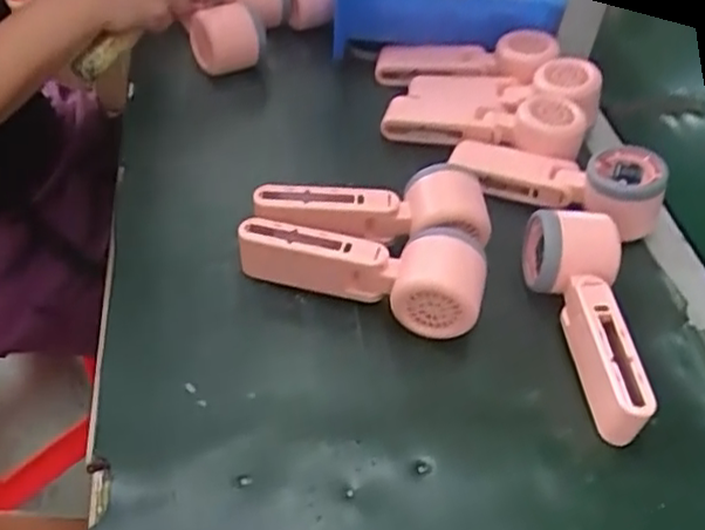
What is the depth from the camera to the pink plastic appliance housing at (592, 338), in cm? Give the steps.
Opposite edges: (561, 210), (613, 446)
Actual size across the line of sight ≈ 15.9 cm
Size in pixels = √((613 - 561)² + (446 - 210)²) = 242 px
Focal length ≈ 750 px
Distance from the camera = focal length · actual size / size in pixels = 750 · 15.9 / 242 = 49.3 cm
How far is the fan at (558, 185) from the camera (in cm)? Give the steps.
Opposite edges: (456, 145), (658, 215)
Actual size across the line of sight ≈ 16.9 cm
Size in pixels = √((658 - 456)² + (215 - 145)²) = 214 px
Distance from the camera = focal length · actual size / size in pixels = 750 · 16.9 / 214 = 59.2 cm
